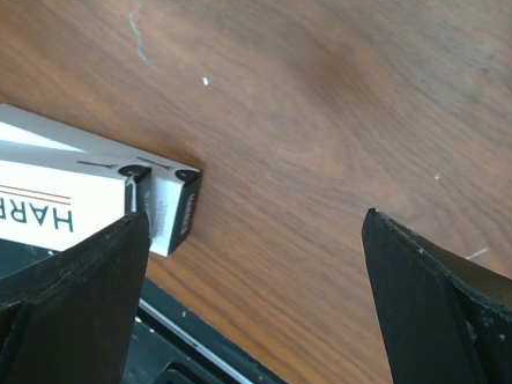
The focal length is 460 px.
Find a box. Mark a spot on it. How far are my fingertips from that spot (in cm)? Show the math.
Where the fingertips would meet: at (254, 220), depth ≈ 14.9 cm
Box: at (35, 196), depth ≈ 28.1 cm
Ahead = object depth − fingertip depth = 28.1 − 14.9 = 13.2 cm
Right of the fingertips ≈ -13.8 cm
Down from the fingertips ≈ 0.1 cm
Total distance = √(ahead² + right² + down²) = √(13.2² + (-13.8)² + 0.1²) = 19.1 cm
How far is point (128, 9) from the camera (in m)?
0.305
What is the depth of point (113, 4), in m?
0.306
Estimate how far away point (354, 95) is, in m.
0.288
